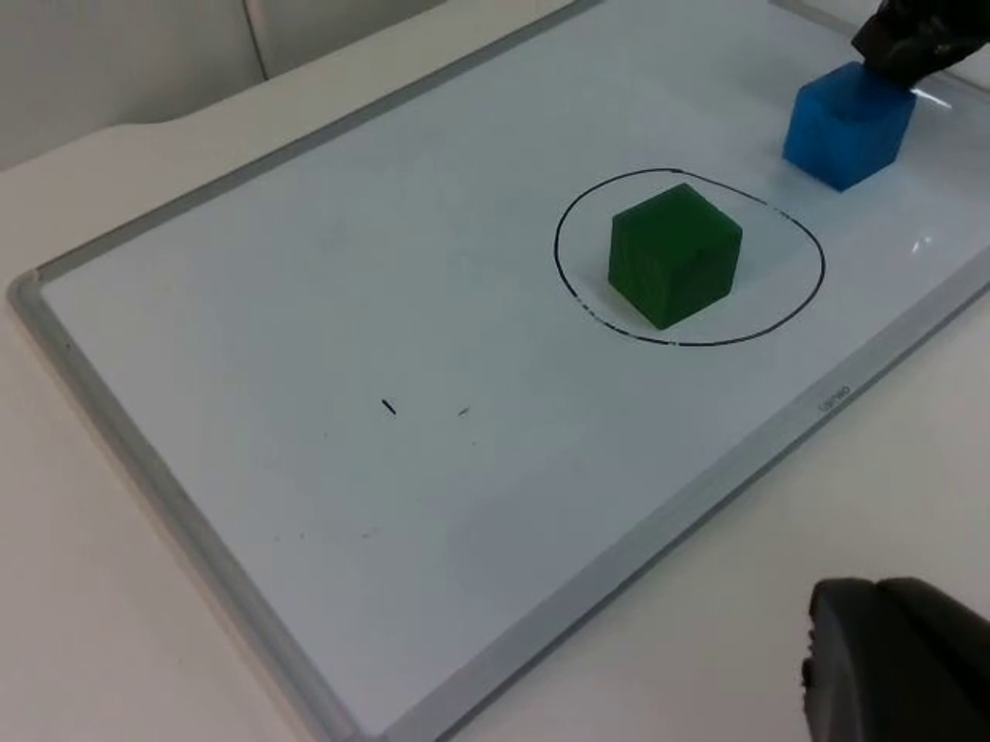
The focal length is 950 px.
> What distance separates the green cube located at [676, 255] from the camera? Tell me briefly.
Around 49.0 centimeters.
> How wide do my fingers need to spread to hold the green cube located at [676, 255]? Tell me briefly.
7.5 centimeters wide.
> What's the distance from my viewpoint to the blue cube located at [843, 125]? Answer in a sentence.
It's 57.7 centimeters away.
